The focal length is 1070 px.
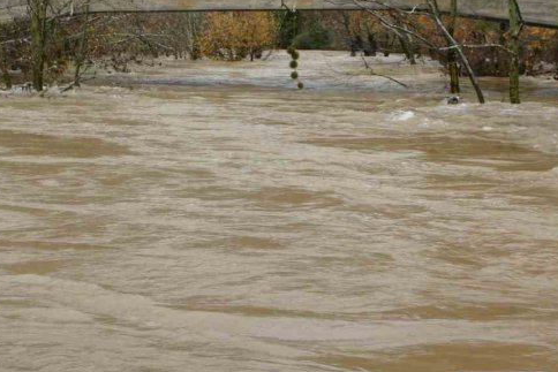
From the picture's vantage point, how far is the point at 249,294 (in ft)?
23.2

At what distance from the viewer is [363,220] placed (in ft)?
32.0

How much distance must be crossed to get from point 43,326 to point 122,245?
226 centimetres

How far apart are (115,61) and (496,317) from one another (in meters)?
33.6

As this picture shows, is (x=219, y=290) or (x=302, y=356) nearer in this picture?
(x=302, y=356)

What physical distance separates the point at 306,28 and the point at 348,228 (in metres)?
63.8

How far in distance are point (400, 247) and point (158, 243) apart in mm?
1946

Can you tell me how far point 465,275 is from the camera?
25.2 ft

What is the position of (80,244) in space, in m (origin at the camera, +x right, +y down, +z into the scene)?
(-1.57, 0.46, 8.47)

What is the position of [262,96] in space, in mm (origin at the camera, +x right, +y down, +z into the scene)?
(-457, -2459, 29061)

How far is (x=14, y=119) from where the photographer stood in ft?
65.6

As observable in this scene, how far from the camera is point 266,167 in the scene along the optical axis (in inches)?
524

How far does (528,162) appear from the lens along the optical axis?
14407 millimetres

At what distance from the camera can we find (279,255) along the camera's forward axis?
823cm

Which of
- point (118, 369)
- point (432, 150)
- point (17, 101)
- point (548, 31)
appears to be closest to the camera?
point (118, 369)

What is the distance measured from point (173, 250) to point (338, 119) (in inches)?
538

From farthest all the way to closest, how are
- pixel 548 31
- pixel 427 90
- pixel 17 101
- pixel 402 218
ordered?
1. pixel 548 31
2. pixel 427 90
3. pixel 17 101
4. pixel 402 218

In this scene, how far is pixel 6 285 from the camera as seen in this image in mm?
7174

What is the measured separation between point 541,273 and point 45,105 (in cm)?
1779

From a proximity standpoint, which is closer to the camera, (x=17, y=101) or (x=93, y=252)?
(x=93, y=252)

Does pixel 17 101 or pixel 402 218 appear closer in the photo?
pixel 402 218

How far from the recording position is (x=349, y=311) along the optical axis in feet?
22.0

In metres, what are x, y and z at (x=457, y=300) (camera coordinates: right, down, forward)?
(1.16, 0.74, 6.99)
